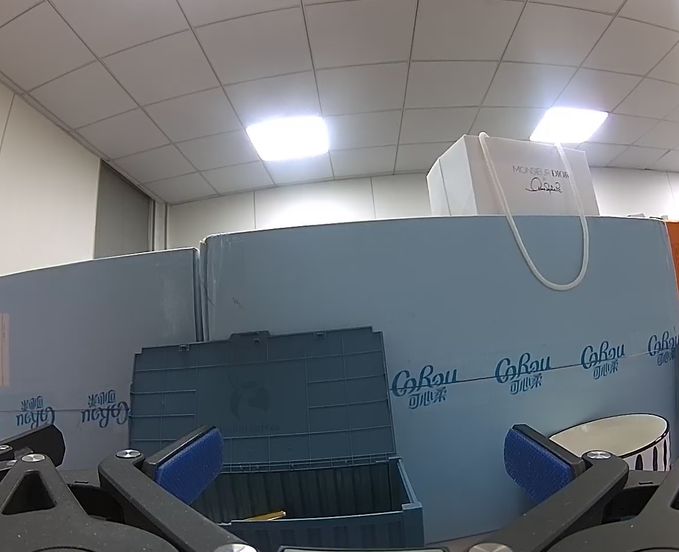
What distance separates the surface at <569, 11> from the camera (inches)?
74.6 in
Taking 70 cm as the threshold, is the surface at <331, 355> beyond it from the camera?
no
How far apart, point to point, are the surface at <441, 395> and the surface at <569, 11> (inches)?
100.8 in
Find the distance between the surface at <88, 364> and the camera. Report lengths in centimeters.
34.7 cm
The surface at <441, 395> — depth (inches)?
12.9 in
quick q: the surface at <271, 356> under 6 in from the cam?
no
